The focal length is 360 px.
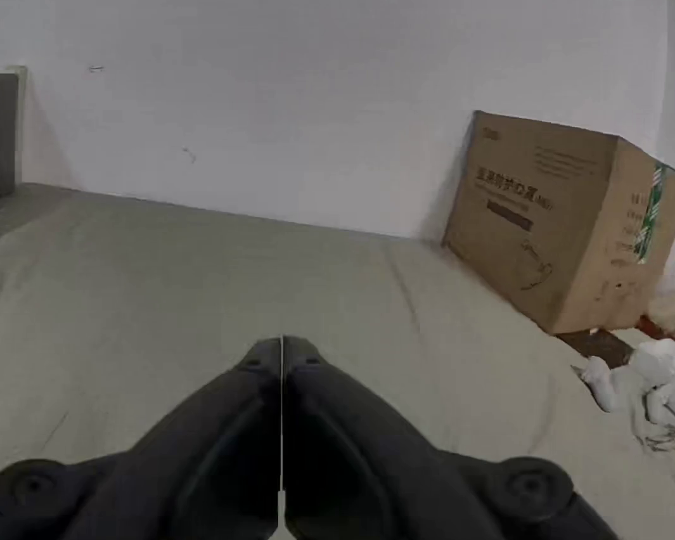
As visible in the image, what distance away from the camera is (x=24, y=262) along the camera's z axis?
1.660ft

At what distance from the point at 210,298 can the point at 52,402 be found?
1.119ft

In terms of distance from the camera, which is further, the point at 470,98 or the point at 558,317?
the point at 470,98

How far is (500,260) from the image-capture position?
40.17 inches

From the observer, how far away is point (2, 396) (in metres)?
0.284

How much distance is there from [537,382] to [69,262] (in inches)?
36.06

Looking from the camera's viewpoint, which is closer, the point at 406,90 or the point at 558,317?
the point at 558,317

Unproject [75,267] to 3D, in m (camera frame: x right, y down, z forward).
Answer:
(-0.489, 0.018, 0.561)

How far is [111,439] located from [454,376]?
51.2 cm

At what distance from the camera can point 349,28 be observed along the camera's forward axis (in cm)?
90.3

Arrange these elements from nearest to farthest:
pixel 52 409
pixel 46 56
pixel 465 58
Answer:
pixel 52 409, pixel 46 56, pixel 465 58

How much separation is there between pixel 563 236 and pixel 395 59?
0.713 m

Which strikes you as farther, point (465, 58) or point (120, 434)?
point (465, 58)

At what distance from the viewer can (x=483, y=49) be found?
1.030 metres

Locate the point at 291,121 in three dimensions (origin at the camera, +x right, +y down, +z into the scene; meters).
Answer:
(-0.129, -0.437, 0.994)

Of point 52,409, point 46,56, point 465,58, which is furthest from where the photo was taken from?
point 465,58

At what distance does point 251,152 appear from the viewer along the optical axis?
3.303 feet

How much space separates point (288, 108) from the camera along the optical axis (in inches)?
38.31

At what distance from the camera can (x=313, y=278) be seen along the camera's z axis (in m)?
0.809

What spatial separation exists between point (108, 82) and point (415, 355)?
105.8 cm

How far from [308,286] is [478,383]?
389 mm

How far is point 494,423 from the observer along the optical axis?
0.501 m

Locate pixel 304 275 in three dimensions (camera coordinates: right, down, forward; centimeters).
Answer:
(-7.3, 1.3, 81.1)
